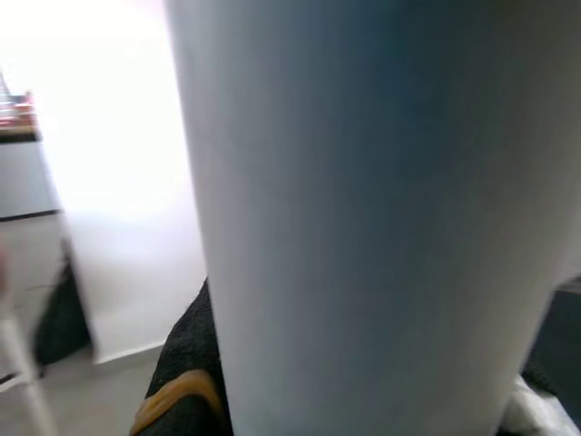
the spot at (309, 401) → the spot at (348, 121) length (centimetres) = 4.7
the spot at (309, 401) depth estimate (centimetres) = 6.2
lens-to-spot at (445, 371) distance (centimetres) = 5.7
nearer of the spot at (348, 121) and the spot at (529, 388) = spot at (348, 121)
